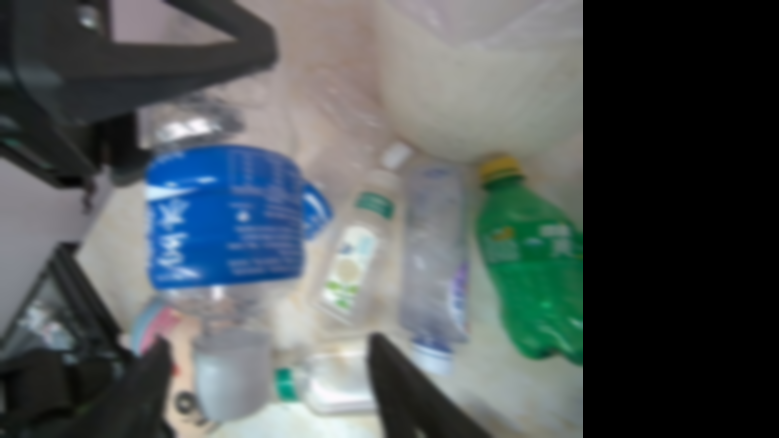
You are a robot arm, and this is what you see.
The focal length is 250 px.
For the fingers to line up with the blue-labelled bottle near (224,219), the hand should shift 1.3 cm left.
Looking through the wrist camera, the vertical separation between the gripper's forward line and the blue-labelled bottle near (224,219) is 4.9 cm up.
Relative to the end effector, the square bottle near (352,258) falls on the right.
